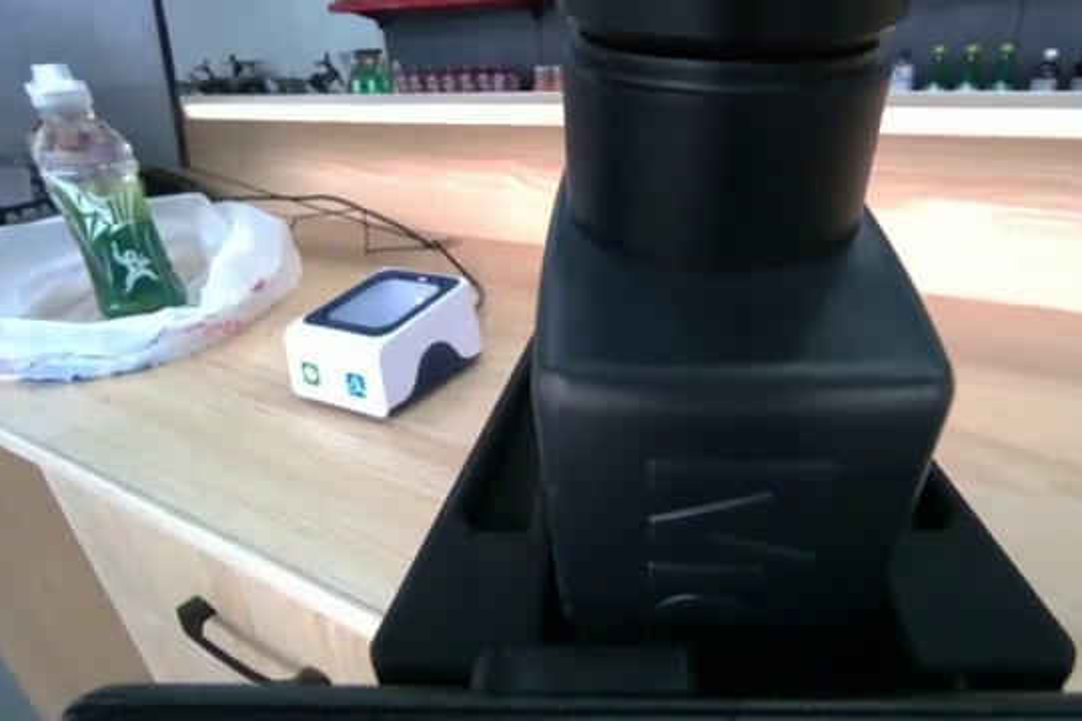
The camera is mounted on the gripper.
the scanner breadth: 0.15 m
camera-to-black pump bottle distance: 0.06 m
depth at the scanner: 0.45 m
